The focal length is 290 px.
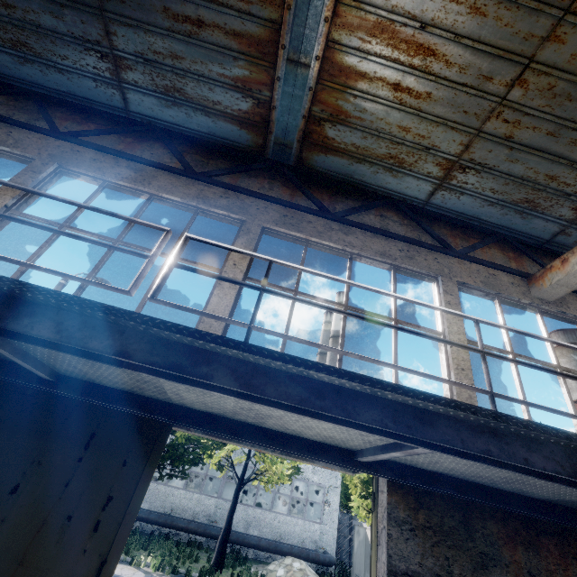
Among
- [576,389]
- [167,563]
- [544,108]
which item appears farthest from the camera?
[576,389]

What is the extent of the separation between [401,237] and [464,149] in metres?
2.06

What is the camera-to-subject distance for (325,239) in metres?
5.80

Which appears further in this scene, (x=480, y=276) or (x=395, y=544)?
(x=480, y=276)

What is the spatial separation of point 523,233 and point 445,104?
3.86 meters

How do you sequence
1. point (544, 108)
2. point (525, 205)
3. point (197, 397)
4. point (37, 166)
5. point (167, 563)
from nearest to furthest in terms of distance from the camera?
point (197, 397) → point (544, 108) → point (37, 166) → point (525, 205) → point (167, 563)

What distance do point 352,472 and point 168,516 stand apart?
20.8 m

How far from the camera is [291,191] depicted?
642cm

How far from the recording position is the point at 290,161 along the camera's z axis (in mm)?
6816

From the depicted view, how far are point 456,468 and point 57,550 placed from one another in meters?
4.23

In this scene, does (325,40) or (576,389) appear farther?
(576,389)

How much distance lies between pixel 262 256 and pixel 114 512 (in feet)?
11.3

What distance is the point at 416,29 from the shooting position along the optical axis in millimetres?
4559

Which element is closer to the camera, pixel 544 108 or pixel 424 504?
pixel 424 504

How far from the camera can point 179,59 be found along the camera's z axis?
5.54 meters

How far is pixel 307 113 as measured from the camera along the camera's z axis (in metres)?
5.89

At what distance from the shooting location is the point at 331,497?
74.6ft

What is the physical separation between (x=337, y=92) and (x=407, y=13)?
1.47 m

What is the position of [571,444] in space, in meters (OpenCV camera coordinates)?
(1.70, 0.94, 1.74)

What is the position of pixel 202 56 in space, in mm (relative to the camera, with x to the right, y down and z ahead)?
(-1622, -4372, 5434)

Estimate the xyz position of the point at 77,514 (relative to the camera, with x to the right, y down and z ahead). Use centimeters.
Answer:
(-231, 247, 316)

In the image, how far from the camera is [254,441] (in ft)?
10.7

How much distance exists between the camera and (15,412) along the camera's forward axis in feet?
11.6
